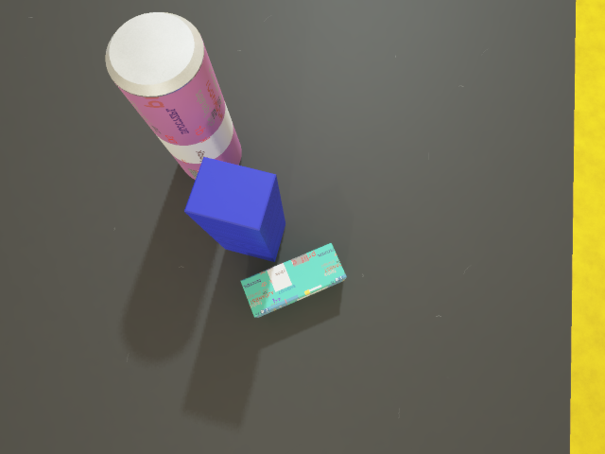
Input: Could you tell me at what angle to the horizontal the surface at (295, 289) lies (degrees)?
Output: 0
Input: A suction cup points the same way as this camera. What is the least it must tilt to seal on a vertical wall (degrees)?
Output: 76
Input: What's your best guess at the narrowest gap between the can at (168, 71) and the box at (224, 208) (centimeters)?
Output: 2.9
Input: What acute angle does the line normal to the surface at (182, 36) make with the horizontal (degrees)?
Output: 90
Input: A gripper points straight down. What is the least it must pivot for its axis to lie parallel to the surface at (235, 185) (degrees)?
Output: 90
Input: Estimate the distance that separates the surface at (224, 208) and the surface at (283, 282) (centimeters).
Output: 9.3
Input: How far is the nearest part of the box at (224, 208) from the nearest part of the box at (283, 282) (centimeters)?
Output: 0.7
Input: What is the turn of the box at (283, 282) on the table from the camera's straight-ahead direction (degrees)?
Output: 68
